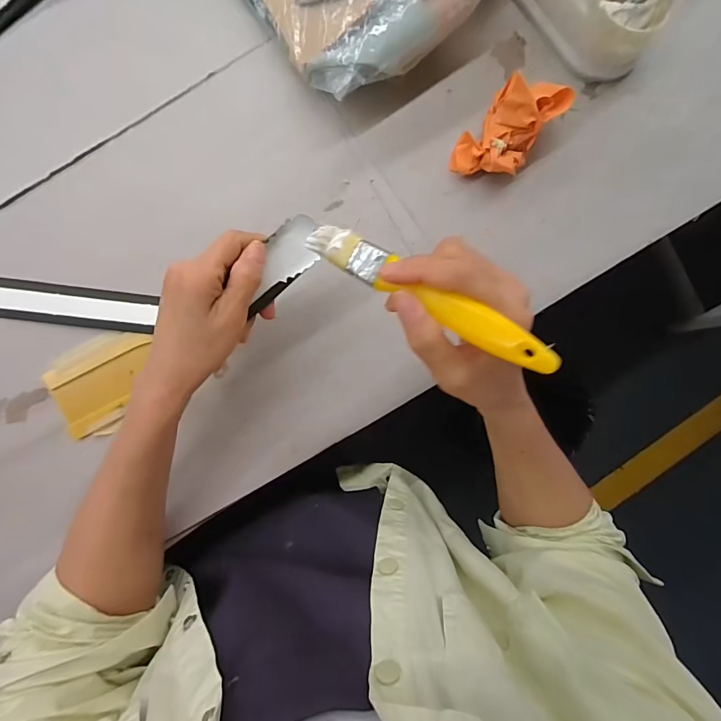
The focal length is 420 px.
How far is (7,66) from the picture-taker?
37.8 centimetres

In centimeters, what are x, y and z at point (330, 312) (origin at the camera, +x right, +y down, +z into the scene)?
(-2.7, -4.4, 38.5)

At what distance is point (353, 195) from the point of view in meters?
0.40

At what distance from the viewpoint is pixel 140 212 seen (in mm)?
405

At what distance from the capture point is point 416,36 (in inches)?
14.40

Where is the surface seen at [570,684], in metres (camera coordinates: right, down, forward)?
(0.116, 0.179, 0.234)

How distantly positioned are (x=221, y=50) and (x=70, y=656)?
51.2 cm

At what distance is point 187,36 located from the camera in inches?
15.97

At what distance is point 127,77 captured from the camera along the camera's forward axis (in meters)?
0.40

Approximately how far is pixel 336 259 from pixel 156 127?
26.8 centimetres

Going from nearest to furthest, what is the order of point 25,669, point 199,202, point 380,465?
point 25,669
point 199,202
point 380,465

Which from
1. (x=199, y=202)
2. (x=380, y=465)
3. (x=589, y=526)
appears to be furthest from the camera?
(x=380, y=465)

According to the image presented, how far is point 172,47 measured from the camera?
40.4 cm

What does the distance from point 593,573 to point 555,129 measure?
40.8cm

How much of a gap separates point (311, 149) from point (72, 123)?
0.710 ft

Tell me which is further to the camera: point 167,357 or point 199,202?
point 199,202

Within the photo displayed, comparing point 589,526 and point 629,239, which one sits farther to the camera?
point 629,239

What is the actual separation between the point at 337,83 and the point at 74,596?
1.476 feet

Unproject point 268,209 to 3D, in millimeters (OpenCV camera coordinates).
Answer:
(-87, -143, 403)

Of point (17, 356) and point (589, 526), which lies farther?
point (17, 356)

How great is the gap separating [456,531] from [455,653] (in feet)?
0.42

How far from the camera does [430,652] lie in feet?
0.85

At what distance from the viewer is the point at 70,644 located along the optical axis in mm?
285
